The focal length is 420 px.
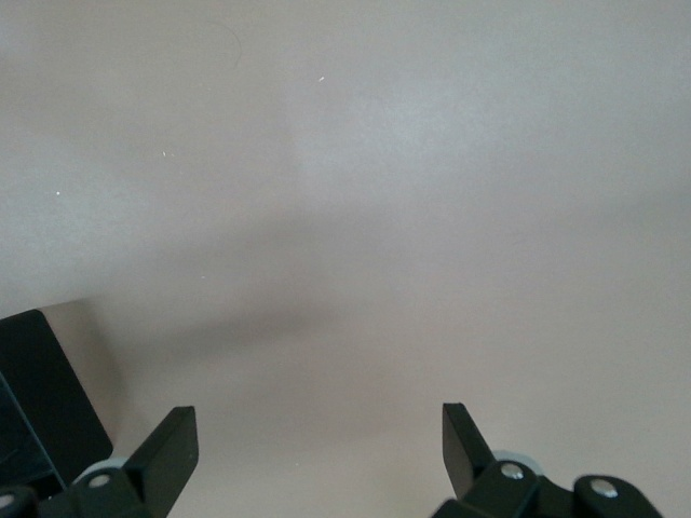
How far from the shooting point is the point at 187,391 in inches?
22.05

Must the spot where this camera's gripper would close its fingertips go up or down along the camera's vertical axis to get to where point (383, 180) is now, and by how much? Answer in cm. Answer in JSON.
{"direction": "up", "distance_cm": 15.7}

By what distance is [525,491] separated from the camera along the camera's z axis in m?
0.096

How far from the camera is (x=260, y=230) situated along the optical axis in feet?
1.699

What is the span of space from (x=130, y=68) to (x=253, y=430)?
0.481m

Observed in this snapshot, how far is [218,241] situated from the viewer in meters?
0.520

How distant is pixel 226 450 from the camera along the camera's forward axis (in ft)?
1.900

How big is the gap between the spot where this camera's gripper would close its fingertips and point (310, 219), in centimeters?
37.1

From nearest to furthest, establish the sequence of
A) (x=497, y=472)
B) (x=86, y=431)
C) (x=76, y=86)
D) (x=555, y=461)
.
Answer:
(x=497, y=472), (x=76, y=86), (x=86, y=431), (x=555, y=461)

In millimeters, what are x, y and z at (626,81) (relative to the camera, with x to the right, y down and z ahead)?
(330, -212, 490)

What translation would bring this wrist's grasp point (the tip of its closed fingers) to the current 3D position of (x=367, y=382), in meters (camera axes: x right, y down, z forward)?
(0.037, 0.104, 0.398)

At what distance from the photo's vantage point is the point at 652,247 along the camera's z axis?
0.531 meters

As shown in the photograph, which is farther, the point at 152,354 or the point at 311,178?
the point at 152,354

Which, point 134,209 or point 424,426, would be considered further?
point 424,426

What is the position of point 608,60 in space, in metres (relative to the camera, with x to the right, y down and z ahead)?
(0.305, -0.234, 0.485)

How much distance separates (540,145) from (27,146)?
61.5cm

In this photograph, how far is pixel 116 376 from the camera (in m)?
0.553

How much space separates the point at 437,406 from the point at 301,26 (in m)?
0.508

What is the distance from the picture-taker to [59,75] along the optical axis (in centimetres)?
47.8

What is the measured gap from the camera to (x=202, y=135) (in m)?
0.494

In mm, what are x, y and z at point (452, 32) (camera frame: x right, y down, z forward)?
(120, -262, 476)

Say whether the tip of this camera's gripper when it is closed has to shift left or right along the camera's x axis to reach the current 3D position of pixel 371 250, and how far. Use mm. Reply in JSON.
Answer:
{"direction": "right", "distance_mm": 41}

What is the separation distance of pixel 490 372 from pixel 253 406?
325 mm

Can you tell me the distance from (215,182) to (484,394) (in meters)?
0.448

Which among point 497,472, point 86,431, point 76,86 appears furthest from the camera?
point 86,431

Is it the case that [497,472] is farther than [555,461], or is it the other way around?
[555,461]

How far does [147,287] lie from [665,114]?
2.206 ft
